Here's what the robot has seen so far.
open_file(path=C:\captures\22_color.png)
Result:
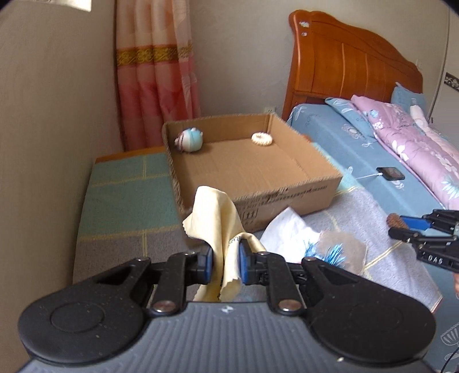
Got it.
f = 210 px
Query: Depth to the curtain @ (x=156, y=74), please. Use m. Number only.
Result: 0.665
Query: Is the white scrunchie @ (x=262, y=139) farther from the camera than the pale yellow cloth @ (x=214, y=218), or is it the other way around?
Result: white scrunchie
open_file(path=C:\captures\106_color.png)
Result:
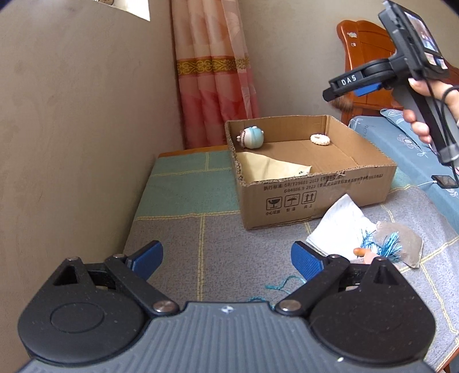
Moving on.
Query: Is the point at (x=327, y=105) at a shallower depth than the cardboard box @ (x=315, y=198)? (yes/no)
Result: no
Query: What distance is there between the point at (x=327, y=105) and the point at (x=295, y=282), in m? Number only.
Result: 1.310
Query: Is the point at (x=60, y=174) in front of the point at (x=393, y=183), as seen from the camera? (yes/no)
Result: yes
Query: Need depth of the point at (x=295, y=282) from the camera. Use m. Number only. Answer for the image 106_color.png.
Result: 0.217
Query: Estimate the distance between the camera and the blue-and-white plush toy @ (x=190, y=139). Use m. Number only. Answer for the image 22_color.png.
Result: 0.398
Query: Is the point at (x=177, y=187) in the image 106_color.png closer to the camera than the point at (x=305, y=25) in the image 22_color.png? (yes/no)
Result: yes
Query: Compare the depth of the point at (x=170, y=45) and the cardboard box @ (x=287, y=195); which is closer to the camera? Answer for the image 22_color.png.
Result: cardboard box @ (x=287, y=195)
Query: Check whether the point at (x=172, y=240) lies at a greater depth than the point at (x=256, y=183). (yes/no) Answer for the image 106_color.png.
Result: yes
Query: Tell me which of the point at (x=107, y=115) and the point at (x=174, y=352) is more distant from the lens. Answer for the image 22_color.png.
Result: point at (x=107, y=115)
